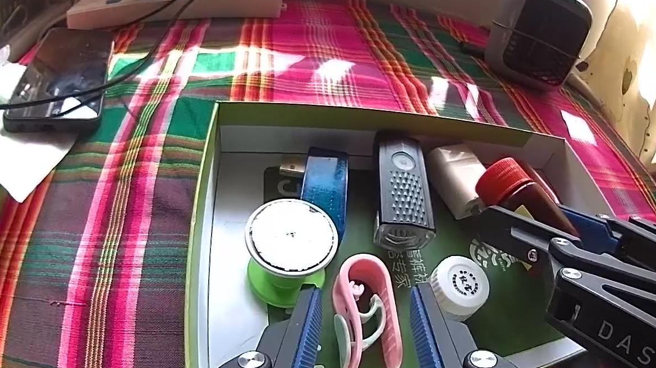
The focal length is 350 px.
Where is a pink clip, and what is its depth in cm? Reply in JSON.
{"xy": [362, 268], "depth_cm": 14.1}
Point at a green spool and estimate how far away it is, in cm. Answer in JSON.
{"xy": [290, 234], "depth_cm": 12.4}
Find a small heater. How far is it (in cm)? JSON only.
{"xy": [542, 24], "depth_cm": 31.1}
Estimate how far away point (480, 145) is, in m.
0.218
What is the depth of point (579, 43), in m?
0.320
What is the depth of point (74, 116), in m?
0.155
